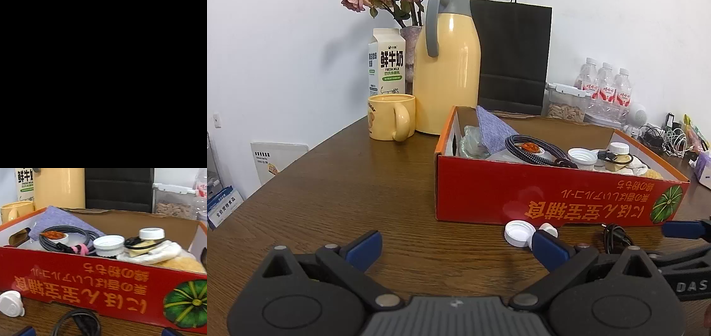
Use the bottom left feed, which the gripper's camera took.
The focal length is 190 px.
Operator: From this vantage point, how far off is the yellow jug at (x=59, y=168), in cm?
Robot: 43.7 centimetres or so.
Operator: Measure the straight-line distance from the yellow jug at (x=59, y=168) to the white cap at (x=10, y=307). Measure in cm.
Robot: roughly 36.5 centimetres
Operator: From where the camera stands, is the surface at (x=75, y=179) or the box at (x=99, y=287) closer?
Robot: The closer one is the box at (x=99, y=287).
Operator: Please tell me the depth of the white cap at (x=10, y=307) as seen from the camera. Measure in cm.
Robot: The white cap at (x=10, y=307) sits about 18.7 centimetres away.
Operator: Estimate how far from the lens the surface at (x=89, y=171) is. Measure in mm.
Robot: It's about 562 millimetres away.
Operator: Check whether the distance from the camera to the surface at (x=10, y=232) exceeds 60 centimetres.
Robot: No
